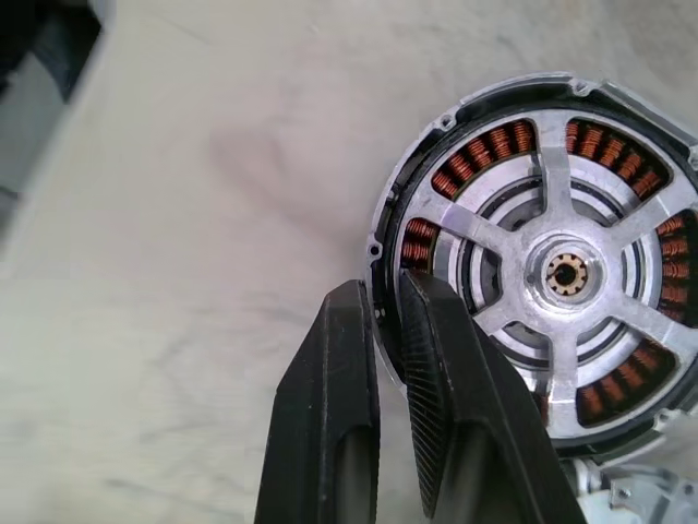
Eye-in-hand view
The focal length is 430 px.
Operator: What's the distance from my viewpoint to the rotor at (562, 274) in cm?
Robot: Approximately 10.8 cm
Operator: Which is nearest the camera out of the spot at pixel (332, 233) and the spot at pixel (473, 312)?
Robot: The spot at pixel (473, 312)
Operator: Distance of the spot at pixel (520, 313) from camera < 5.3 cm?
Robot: No
